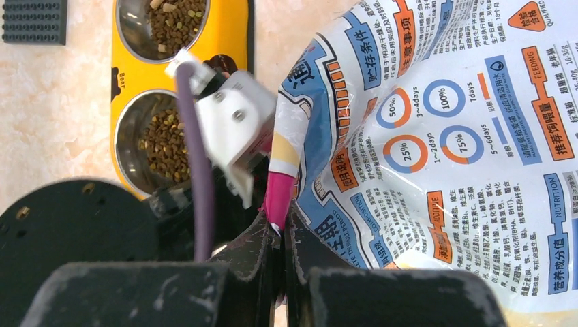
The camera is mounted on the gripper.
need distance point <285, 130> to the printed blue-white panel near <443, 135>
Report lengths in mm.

about 133 millimetres

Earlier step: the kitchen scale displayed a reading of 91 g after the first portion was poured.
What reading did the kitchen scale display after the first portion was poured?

The kitchen scale displayed a reading of 91 g.

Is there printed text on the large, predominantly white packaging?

Yes, there is printed text on the packaging.

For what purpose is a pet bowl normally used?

A pet bowl is normally used to hold food or water for an animal.

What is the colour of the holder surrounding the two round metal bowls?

Yellow

